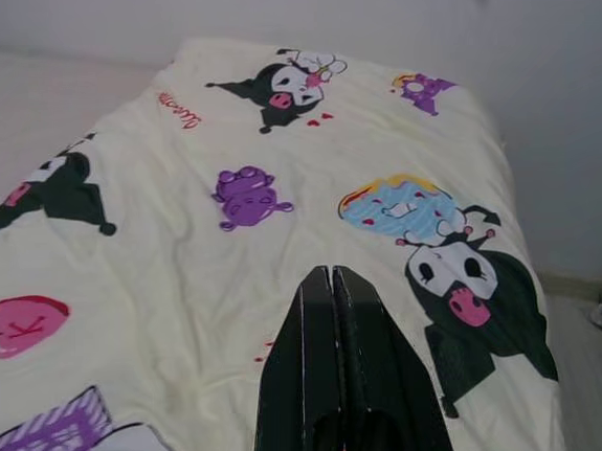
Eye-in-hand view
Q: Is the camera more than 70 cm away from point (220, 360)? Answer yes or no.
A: No
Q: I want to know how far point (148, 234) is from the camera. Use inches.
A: 19.2 in
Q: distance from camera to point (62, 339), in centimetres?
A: 37.8 cm
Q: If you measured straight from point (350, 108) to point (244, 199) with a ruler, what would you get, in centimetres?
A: 27.2 cm
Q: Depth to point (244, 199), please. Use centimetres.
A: 54.6 cm
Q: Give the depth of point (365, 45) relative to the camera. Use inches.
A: 32.3 in
